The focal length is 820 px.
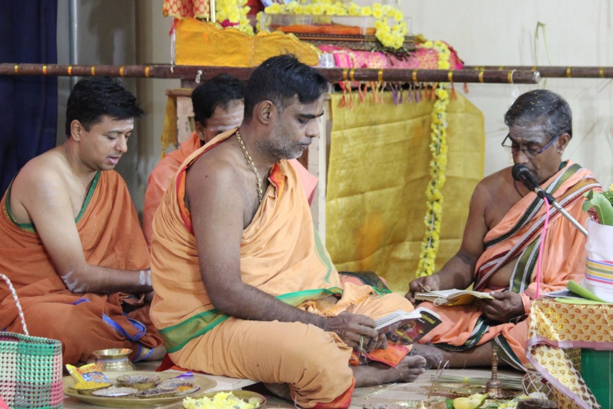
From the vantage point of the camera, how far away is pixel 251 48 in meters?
5.49

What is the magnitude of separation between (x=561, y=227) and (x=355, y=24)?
238 centimetres

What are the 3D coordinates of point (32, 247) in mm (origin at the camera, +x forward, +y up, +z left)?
(4367, -226, 1457)

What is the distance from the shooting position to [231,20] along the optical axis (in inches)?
218

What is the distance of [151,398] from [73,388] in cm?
38

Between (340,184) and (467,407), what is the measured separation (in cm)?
232

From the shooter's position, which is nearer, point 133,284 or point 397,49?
point 133,284

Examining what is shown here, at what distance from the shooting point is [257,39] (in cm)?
546

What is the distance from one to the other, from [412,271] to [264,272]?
3.05 metres

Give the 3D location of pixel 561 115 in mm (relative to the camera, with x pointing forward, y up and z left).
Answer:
(4559, 492, -1417)

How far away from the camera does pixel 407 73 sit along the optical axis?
15.7 ft

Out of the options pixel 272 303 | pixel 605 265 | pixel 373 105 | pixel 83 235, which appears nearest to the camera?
pixel 605 265

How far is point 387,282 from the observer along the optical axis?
254 inches

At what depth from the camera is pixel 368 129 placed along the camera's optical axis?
5629 millimetres

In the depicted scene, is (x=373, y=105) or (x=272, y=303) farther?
(x=373, y=105)

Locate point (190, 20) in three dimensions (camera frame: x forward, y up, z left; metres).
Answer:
(5.51, 1.23, 0.78)

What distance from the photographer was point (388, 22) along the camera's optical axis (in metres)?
6.21

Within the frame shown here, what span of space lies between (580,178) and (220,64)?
2.47 metres

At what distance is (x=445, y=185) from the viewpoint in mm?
6551

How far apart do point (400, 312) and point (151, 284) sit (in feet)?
5.37

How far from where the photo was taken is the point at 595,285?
3109 millimetres

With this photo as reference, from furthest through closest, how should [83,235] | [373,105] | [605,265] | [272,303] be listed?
1. [373,105]
2. [83,235]
3. [272,303]
4. [605,265]

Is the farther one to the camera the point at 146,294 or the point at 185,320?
the point at 146,294
